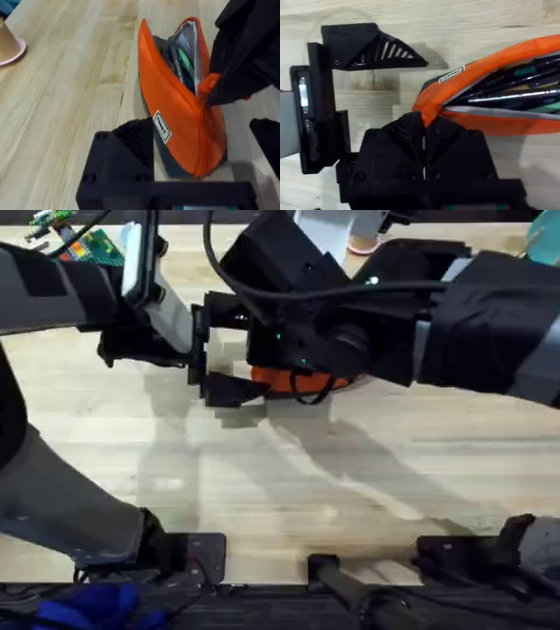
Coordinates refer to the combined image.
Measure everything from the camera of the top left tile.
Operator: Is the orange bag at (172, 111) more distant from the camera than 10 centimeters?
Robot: Yes.
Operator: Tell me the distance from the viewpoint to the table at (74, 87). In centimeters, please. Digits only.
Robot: 36.8
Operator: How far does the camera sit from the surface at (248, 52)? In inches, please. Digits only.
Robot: 4.6
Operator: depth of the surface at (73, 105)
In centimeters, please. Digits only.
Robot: 34.5
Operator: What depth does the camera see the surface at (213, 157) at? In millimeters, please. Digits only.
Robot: 216
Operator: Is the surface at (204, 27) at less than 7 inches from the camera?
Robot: No.
